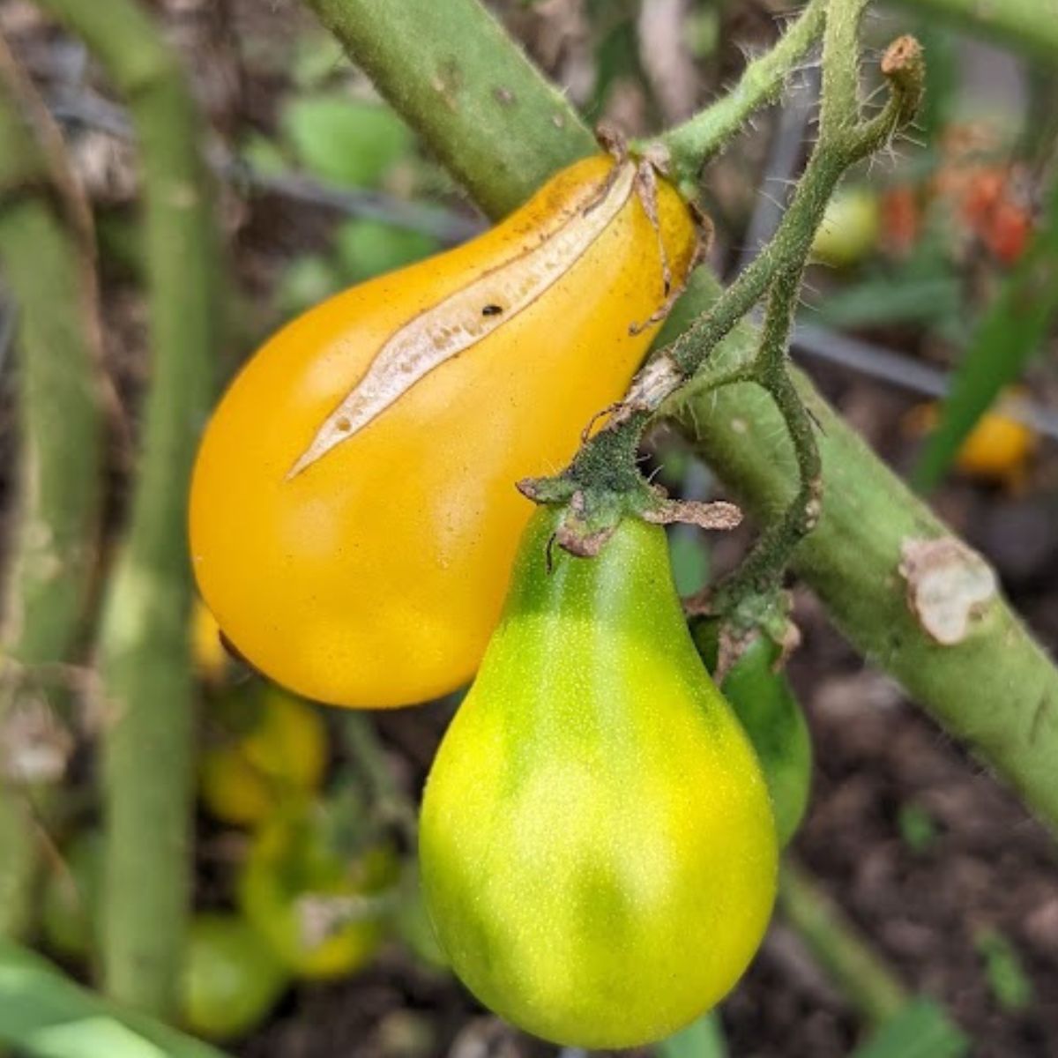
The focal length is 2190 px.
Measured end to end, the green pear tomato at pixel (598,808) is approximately 39 millimetres.
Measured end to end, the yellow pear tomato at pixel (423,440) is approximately 48 millimetres.
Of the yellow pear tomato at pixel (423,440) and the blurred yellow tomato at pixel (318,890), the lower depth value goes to the yellow pear tomato.
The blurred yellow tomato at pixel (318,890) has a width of 24 millimetres.
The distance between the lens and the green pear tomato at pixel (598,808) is 156 millimetres.
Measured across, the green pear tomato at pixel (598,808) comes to 25 millimetres.
